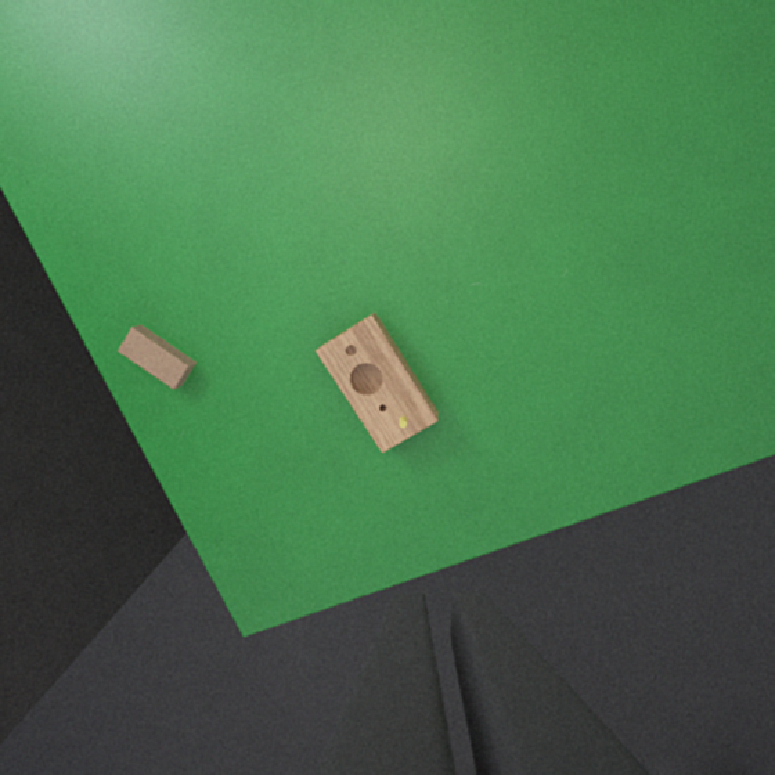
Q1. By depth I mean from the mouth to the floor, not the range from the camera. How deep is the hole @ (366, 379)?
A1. 0.7 in

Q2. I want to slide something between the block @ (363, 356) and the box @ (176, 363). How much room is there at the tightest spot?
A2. 4.4 in

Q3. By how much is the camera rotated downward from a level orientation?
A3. 76°

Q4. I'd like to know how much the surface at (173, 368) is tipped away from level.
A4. 1°

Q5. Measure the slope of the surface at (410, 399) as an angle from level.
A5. 0°

